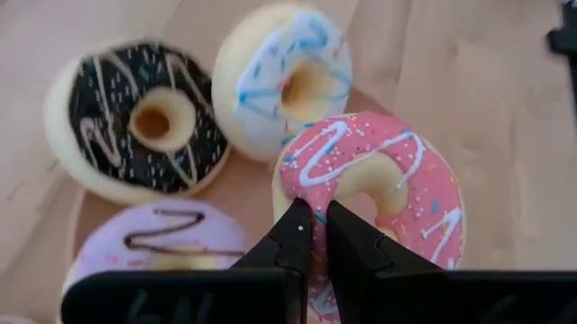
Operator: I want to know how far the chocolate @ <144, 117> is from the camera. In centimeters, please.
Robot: 14.2
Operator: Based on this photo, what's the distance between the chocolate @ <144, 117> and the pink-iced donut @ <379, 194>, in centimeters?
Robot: 11.5
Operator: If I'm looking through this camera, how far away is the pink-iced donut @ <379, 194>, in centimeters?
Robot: 11.4
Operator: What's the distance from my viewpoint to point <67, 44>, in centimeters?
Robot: 20.4
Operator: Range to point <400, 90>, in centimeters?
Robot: 22.9
